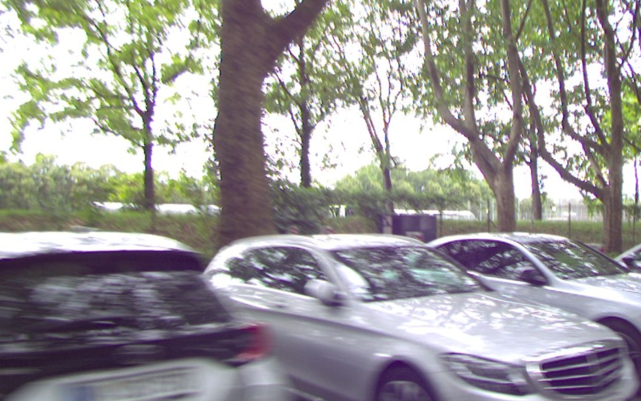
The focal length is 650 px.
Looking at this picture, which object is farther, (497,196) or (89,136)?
(89,136)

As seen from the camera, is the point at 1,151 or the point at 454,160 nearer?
the point at 1,151

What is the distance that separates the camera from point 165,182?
16.3 meters

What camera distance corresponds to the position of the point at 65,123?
29.7 meters

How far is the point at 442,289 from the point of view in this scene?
4.75 m

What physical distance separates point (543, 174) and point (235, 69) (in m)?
41.6

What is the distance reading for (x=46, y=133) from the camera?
28.5 m

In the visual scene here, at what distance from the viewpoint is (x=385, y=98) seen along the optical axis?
1318 inches

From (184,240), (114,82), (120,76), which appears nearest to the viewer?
(184,240)

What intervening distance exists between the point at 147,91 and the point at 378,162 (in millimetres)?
16410

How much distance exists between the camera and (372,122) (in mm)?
35074

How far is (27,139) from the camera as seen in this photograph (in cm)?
2713

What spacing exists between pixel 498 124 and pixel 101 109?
31.2m

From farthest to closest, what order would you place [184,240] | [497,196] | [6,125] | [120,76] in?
[120,76], [6,125], [497,196], [184,240]

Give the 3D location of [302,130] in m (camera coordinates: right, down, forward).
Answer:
(-0.73, -2.89, 28.11)

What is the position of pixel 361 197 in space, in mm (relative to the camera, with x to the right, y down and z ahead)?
(1276, -79, 19775)

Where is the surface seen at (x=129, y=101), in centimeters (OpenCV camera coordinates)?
(-781, -392, 2785)

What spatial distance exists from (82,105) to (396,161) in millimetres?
15806

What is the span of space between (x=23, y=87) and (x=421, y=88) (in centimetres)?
1679

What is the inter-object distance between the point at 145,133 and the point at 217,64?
17084 millimetres

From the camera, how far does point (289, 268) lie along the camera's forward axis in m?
5.48

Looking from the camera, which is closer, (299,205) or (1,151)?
(299,205)

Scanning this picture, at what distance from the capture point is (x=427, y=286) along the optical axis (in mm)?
5064
